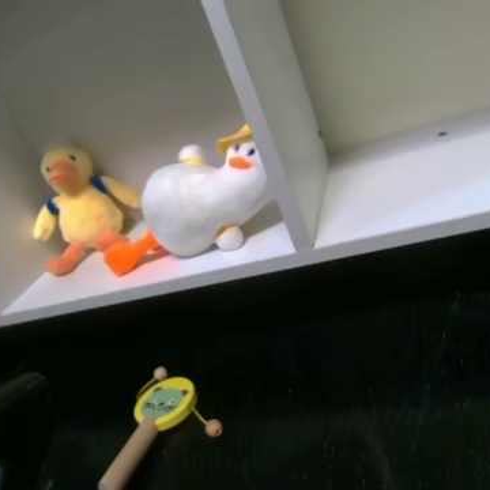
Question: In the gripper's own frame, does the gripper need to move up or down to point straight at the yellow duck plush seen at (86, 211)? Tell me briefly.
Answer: Go down.

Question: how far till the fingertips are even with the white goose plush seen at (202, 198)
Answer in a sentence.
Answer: The forward offset of the white goose plush seen at (202, 198) from the gripper's fingertips along the approach axis is 24.7 centimetres.

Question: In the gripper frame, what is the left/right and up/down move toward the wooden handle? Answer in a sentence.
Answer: You point straight at the wooden handle after moving 9.9 centimetres to the left and 20.2 centimetres down.

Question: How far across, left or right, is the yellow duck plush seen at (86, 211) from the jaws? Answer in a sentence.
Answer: The side-to-side move that centers the gripper on the yellow duck plush seen at (86, 211) is 19.1 centimetres to the left.

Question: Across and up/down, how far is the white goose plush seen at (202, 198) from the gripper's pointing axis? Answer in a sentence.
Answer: Move the gripper 5.3 centimetres to the left and 5.4 centimetres down.

